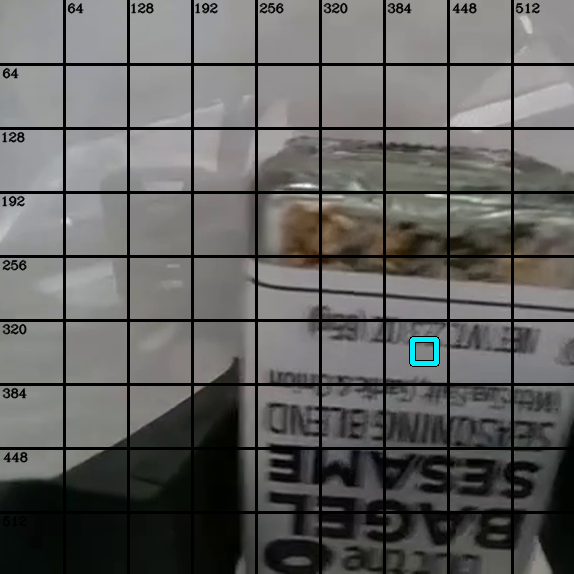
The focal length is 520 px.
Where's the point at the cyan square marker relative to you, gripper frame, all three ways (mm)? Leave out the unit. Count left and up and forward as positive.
-1, +25, -36
